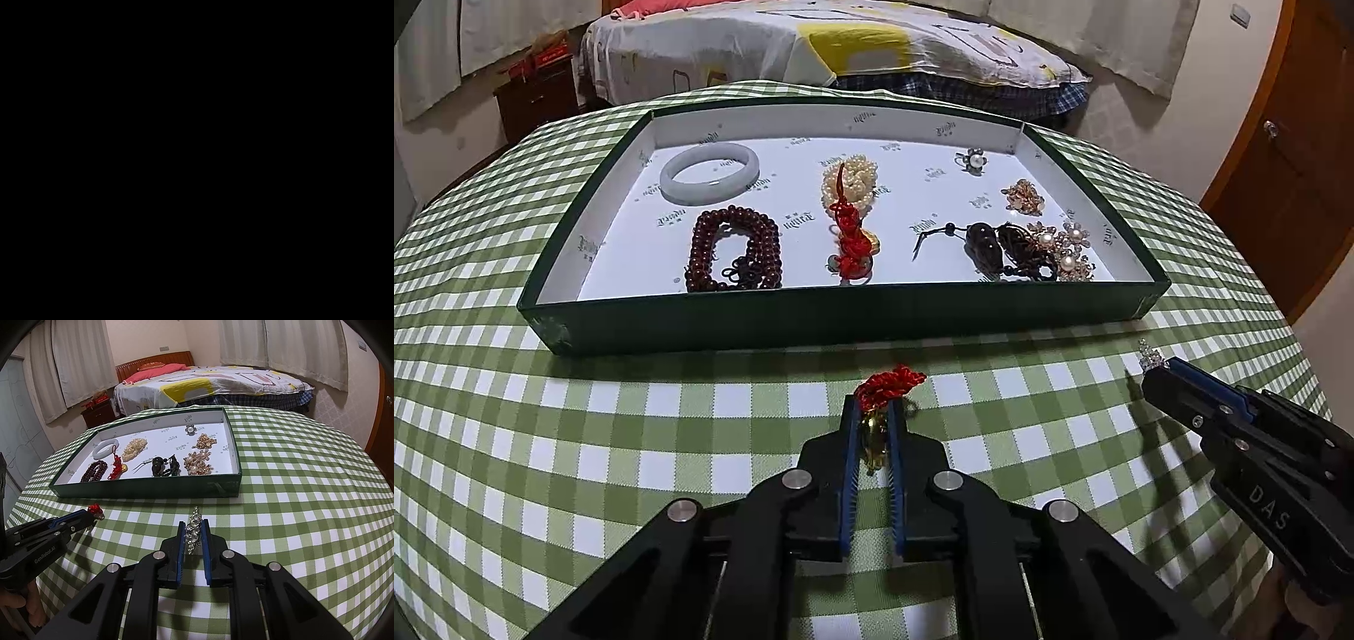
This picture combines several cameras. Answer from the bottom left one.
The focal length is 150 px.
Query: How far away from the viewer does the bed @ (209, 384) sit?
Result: 0.508 m.
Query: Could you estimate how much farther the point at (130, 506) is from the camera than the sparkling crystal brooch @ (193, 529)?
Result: 0.060 m.
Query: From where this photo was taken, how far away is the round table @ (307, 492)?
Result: 0.150 m.
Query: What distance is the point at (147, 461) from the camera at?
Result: 0.235 m.
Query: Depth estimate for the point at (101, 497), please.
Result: 0.191 m.
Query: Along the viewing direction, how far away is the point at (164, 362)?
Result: 1.858 m.
